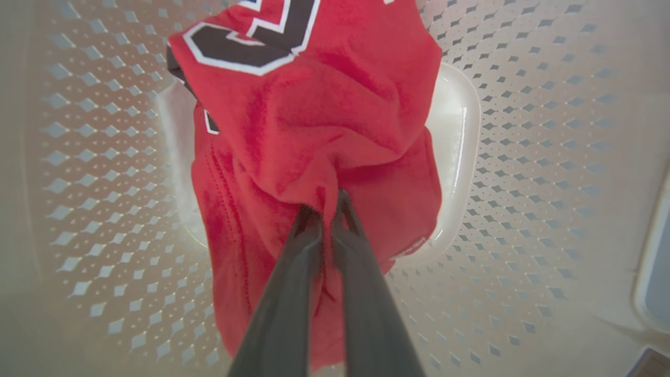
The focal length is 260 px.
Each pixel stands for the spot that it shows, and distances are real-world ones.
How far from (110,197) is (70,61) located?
0.263 ft

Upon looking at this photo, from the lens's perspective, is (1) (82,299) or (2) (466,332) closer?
(1) (82,299)

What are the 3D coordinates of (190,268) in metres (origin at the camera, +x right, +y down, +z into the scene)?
(-0.108, 0.065, 0.192)

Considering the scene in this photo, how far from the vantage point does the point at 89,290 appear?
5.27 inches

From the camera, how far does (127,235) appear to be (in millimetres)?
165

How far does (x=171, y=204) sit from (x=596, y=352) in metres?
0.28

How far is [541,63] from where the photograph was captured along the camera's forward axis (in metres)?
0.16

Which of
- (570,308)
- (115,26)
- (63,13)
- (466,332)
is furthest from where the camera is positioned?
(466,332)

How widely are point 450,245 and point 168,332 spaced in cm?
23.4

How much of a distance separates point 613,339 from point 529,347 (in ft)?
0.14

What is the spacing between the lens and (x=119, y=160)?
0.15 metres

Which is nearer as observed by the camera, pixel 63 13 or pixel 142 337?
pixel 63 13

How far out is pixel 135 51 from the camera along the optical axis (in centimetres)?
13.9

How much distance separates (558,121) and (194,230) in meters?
0.28

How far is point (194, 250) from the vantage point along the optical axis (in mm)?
206

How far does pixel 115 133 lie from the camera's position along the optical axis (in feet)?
0.48

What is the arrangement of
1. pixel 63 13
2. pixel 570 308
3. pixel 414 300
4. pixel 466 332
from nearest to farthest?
pixel 63 13 < pixel 570 308 < pixel 466 332 < pixel 414 300

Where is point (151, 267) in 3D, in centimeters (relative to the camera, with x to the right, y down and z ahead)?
(-12.2, 5.8, 17.1)

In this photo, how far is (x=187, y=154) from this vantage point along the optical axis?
0.21 m

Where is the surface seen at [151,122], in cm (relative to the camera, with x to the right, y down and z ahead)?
(-12.2, -4.0, 17.0)

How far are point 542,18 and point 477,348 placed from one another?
20.1 centimetres

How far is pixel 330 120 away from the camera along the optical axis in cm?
12.5
